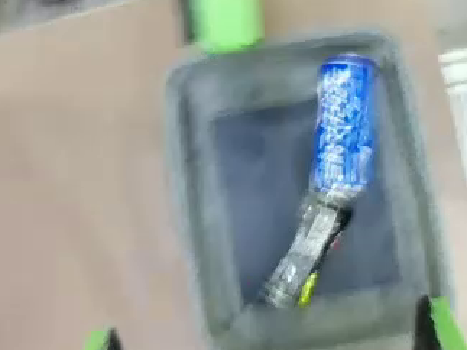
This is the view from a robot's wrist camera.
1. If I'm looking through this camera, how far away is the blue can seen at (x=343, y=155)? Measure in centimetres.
About 47.3 centimetres
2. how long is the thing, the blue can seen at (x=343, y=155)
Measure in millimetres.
About 142 millimetres
